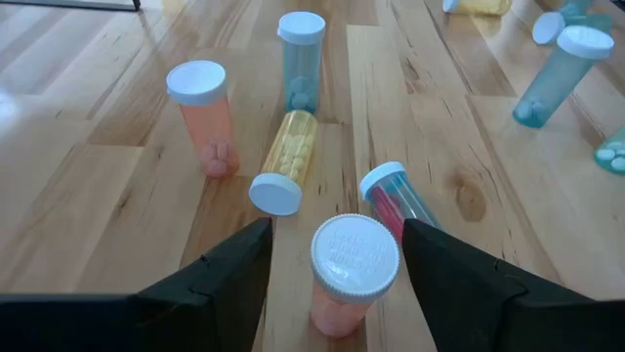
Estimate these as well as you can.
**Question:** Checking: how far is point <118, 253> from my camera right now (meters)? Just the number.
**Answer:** 0.153

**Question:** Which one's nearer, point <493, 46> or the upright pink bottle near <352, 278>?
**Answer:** upright pink bottle near <352, 278>

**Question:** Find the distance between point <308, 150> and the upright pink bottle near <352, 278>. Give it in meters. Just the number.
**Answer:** 0.105

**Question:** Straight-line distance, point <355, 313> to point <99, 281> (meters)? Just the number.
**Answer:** 0.119

